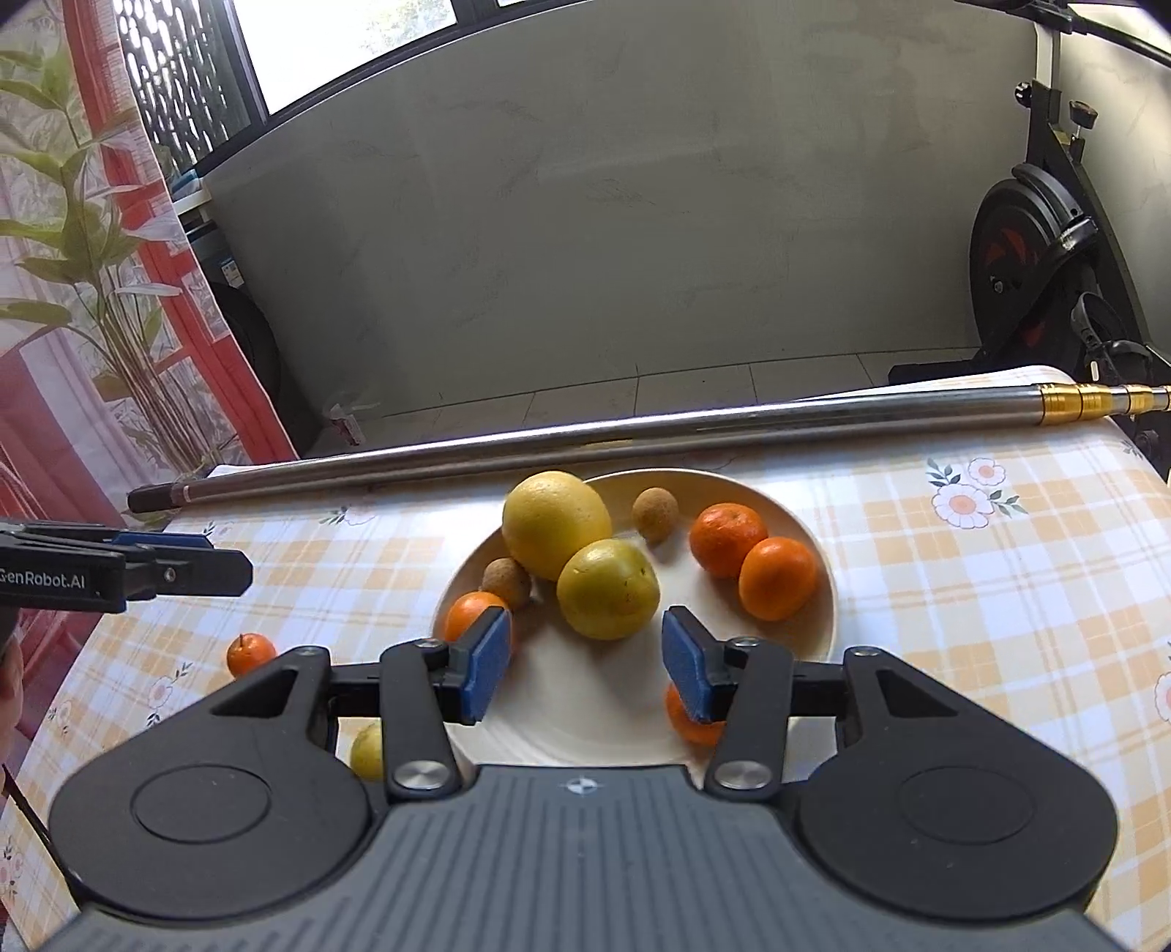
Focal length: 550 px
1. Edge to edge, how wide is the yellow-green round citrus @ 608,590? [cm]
4.7 centimetres
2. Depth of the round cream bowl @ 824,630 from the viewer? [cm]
21.0 centimetres
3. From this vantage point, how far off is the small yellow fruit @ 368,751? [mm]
197 millimetres
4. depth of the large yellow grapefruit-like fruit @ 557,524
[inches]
10.6 inches
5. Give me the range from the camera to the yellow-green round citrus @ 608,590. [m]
0.234 metres
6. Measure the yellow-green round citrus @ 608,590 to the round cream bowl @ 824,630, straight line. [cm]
9.6 centimetres
